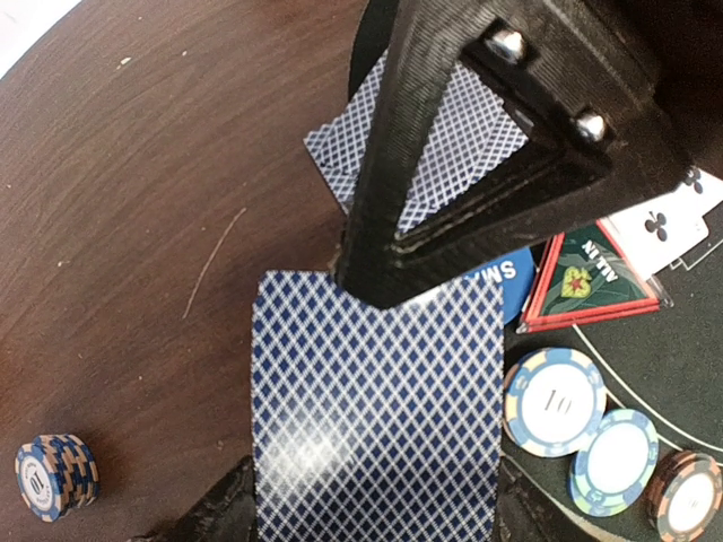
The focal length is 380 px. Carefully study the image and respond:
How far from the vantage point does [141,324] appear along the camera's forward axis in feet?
0.504

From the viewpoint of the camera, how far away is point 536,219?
0.237 ft

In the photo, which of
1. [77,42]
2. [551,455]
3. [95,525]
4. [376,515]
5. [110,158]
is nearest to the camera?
[376,515]

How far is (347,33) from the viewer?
17.3 centimetres

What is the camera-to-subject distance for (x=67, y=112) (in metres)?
0.190

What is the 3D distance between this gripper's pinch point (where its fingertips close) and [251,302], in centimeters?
8.8

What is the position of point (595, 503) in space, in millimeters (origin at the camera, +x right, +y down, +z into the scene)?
(87, 86, 113)

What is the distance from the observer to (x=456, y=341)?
8.8cm

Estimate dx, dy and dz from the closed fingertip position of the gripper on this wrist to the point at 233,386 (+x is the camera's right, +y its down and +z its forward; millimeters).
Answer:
(-57, -10, 51)

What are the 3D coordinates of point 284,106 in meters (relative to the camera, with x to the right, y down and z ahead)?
(-0.042, -0.084, 0.167)

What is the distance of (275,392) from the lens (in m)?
0.086

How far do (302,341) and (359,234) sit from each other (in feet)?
0.095

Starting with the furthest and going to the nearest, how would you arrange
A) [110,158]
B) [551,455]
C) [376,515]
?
[110,158], [551,455], [376,515]

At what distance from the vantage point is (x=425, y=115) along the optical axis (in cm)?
6.1

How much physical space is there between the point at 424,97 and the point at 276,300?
0.057 m

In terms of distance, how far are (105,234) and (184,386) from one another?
0.093m

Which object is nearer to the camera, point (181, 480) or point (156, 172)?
point (181, 480)

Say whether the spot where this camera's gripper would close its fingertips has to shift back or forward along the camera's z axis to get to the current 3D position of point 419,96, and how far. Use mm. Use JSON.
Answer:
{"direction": "back", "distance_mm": 35}

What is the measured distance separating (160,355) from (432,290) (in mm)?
128

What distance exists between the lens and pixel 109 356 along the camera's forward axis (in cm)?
15.3

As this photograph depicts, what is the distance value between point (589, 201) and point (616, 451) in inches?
4.23

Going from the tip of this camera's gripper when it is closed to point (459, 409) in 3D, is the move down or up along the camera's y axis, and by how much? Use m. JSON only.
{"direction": "up", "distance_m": 0.023}

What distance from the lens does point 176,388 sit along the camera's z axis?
0.147 meters

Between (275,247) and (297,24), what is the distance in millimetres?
133

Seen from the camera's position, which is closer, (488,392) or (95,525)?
(488,392)

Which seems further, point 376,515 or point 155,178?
point 155,178

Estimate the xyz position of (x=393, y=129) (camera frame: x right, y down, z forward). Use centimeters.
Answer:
(0.4, -2.7, 6.3)
